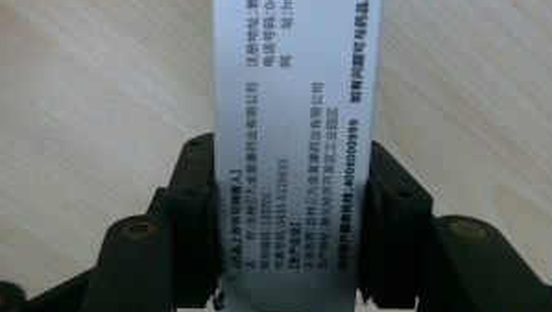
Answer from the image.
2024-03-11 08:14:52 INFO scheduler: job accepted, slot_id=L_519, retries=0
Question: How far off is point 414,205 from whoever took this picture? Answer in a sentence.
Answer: I'd estimate 7.9 centimeters.

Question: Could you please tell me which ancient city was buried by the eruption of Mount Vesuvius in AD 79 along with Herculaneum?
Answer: The city of Pompeii was buried along with Herculaneum.

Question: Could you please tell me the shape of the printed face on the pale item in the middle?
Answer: The printed face looks like a long, narrow rectangle.

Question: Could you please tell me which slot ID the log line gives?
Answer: The slot ID given in the log line is L_519.

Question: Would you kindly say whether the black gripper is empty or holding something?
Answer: The gripper is holding something between its two jaws.

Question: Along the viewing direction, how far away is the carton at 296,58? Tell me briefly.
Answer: 7.5 centimeters from the camera.

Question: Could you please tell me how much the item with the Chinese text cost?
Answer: I'm sorry, but I can't tell what it cost from this photo.

